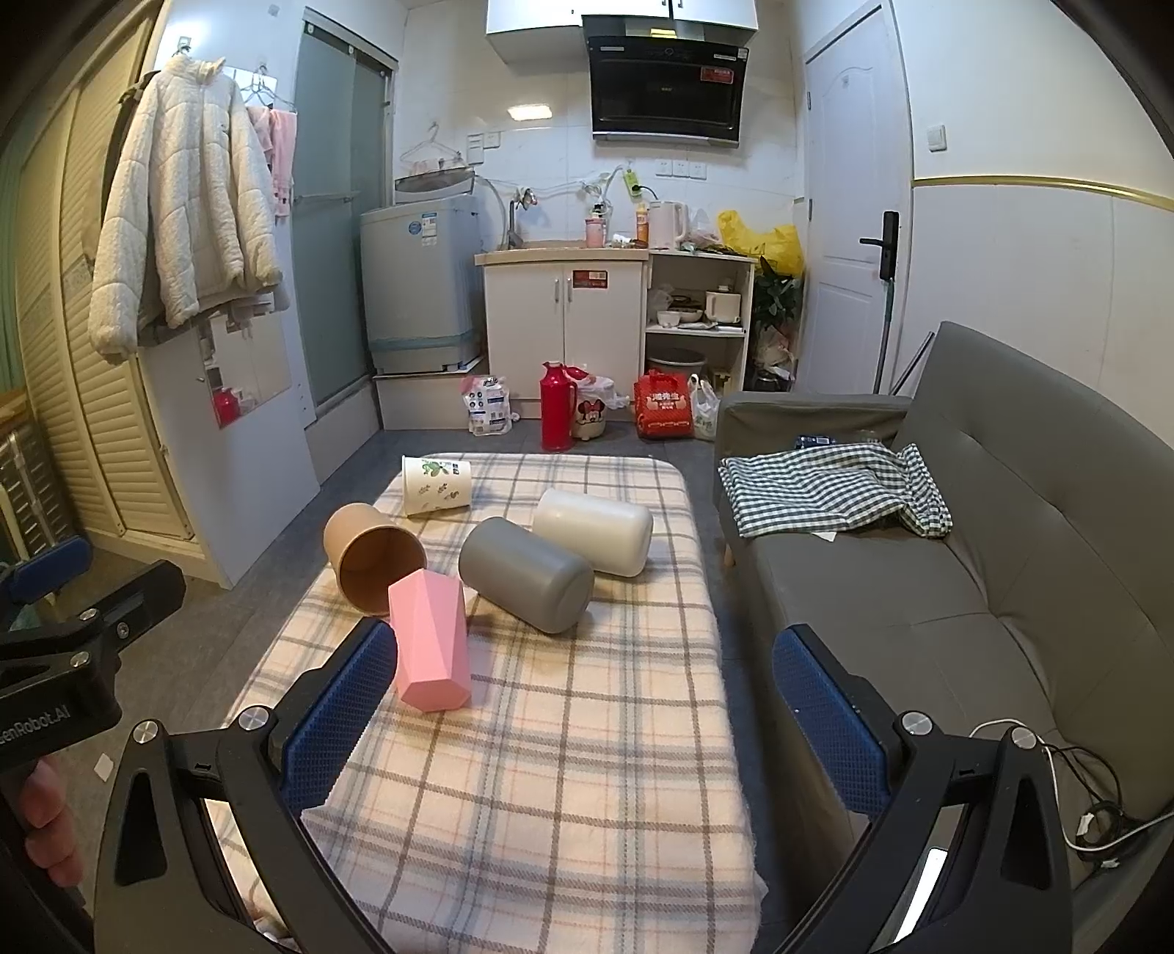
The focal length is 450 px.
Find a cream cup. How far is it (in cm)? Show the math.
Position in the image: (593, 530)
Endpoints: (532, 519), (650, 545)
Size in pixels = sqrt((650 - 532)^2 + (545 - 519)^2) = 121 px
Physical size ≈ 11.1 cm
Depth = focal length * physical size / size in pixels = 450 * 11.1 / 121 = 41.3 cm
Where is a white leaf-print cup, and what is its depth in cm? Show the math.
Position in the image: (435, 485)
Endpoints: (434, 458), (439, 511)
Size in pixels = sqrt((439 - 434)^2 + (511 - 458)^2) = 53 px
Physical size ≈ 6.1 cm
Depth = focal length * physical size / size in pixels = 450 * 6.1 / 53 = 51.8 cm
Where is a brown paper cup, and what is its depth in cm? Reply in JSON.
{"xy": [371, 558], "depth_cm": 43.1}
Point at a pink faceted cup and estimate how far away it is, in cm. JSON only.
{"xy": [428, 641], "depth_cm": 29.3}
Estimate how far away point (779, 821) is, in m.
0.535
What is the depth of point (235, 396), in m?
1.059
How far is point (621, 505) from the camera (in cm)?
41.5
